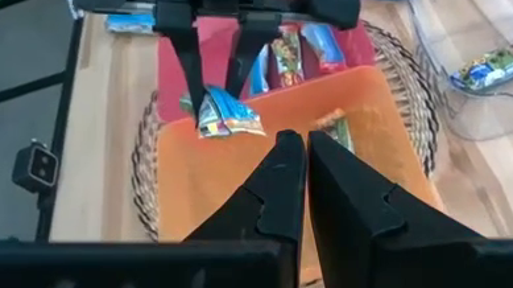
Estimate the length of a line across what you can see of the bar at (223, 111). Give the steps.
Actual size ≈ 3.6 cm
Edges: (199, 111), (255, 111)
Size in the image = 255 - 199 = 56 px
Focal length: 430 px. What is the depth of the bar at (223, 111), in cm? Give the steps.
Depth = focal length * actual size / size in the image = 430 * 3.6 / 56 = 27.6 cm
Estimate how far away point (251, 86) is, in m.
0.535
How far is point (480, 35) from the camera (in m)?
0.526
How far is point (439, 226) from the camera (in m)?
0.062
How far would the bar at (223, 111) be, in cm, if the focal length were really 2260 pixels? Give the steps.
Depth = focal length * actual size / size in the image = 2260 * 3.6 / 56 = 145.3 cm
